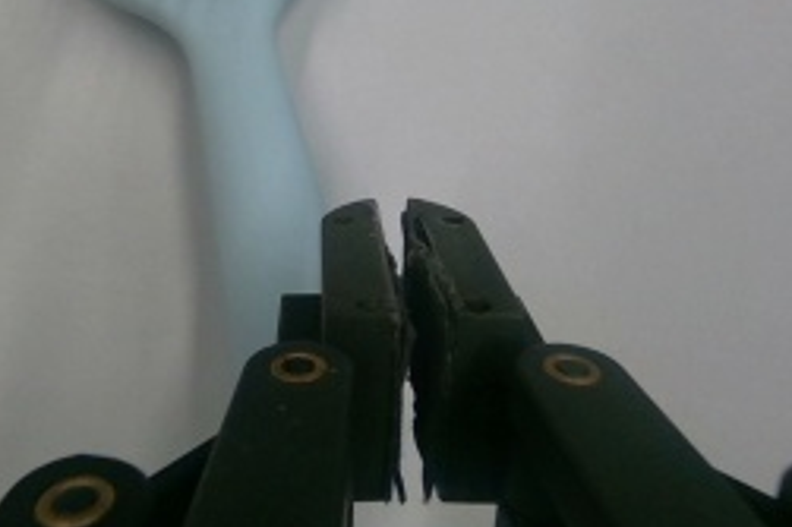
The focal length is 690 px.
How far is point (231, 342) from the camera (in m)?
0.153
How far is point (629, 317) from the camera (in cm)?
15.5
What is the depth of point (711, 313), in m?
0.155
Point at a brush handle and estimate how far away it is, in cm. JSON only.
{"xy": [263, 190], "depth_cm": 14.1}
